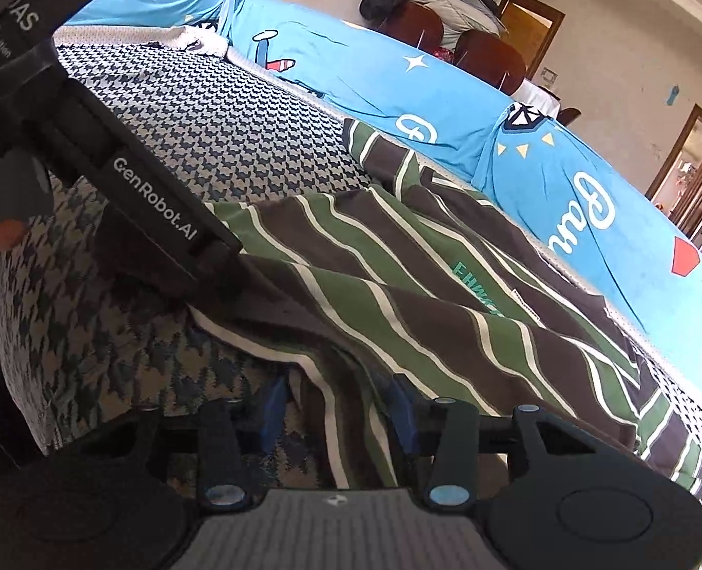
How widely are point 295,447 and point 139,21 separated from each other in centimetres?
84.9

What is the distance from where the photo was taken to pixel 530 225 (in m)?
0.512

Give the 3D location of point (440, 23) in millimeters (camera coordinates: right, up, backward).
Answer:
(435, 1241, -1475)

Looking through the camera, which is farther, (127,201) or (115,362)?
(115,362)

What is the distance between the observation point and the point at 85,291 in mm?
170

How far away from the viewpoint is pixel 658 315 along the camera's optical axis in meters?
0.428

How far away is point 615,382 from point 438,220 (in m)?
0.235

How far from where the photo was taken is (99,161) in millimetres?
89

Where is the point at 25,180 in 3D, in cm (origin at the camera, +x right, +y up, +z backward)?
(-13.2, 4.4, -11.0)

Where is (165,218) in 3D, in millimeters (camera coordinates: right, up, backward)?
(-55, 20, -103)

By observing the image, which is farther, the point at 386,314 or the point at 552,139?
the point at 552,139

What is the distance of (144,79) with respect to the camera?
1.445ft

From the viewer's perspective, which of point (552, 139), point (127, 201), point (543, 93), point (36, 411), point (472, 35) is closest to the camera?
point (127, 201)

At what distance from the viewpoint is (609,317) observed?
389 millimetres

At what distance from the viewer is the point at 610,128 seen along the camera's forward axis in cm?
312.6

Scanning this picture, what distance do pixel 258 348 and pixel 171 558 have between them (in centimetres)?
14.1

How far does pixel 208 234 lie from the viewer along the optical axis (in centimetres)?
11.1

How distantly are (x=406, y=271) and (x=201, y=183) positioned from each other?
18.2 cm

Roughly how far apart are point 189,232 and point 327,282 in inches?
4.78

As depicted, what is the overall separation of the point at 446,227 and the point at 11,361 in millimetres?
366

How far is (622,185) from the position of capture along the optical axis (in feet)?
1.473

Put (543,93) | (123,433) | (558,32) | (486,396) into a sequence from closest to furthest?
1. (123,433)
2. (486,396)
3. (543,93)
4. (558,32)

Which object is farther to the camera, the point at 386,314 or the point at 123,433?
the point at 386,314
